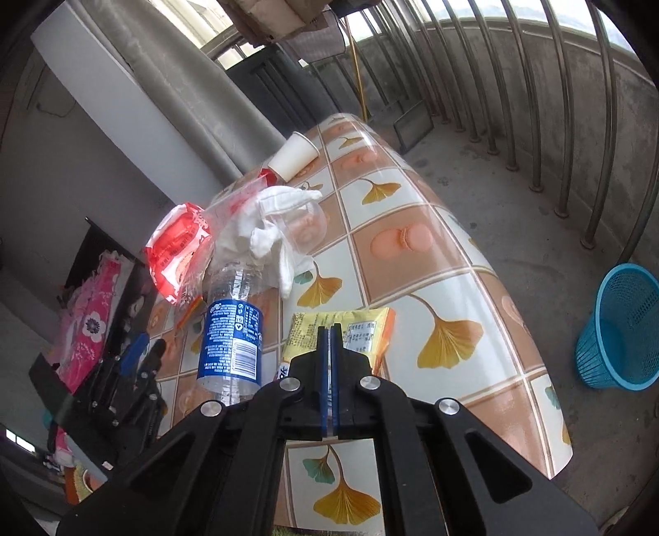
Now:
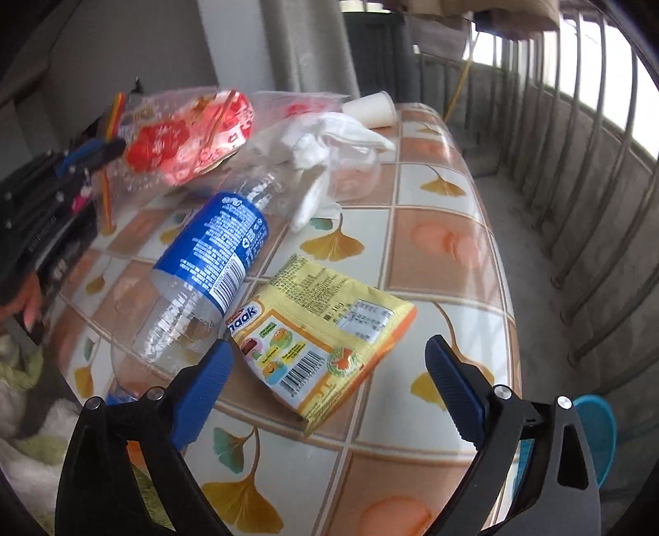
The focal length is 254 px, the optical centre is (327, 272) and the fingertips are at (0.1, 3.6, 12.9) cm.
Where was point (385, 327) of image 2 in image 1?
[373, 334]
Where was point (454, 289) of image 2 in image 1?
[420, 274]
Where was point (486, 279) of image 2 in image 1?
[450, 247]
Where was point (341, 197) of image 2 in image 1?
[307, 248]
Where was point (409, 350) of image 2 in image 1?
[403, 338]
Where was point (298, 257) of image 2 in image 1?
[296, 315]
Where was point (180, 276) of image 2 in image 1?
[213, 374]
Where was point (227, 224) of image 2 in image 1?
[219, 323]
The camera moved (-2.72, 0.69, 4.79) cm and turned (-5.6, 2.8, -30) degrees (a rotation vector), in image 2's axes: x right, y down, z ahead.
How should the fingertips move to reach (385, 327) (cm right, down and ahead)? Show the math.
Same point in image 1: (373, 334)
Lens distortion: small
With the camera's turn undone = (373, 334) rotated by (5.6, -2.8, 30) degrees = (330, 320)
Parallax in x = 330 − 385 = -55 px
Pixels from centre = 330 − 327 = 3 px
Depth = (focal length × move right − pixels from centre × move ahead) ÷ parallax = (254 × (-2.72) − 3 × 4.79) ÷ (-55) = (-690.88 − 14.37) ÷ (-55) = -705.25 ÷ (-55) = 12.8 cm
Right of the camera = (x − centre x) × depth ÷ focal length = (385 − 327) × 12.8 ÷ 254 = 2.9 cm
Down from the camera = (y − centre y) × depth ÷ focal length = (327 − 272) × 12.8 ÷ 254 = 2.8 cm
Offset = (right, down, depth) − fingertips = (2.9, 2.8, 12.8) − (0.1, 3.6, 12.9) = (2.8, -0.8, -0.1) cm
Between the fingers? maybe
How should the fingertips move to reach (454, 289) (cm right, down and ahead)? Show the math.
Same point in image 1: (420, 274)
Lens distortion: too large to triangulate
Depth by eye ≈ 16.1 cm
Right of the camera ≈ 8.9 cm
Down from the camera ≈ 1.2 cm
Offset = (right, down, depth) − fingertips = (8.9, 1.2, 16.1) − (0.1, 3.6, 12.9) = (8.8, -2.4, 3.2) cm
Between the fingers? no
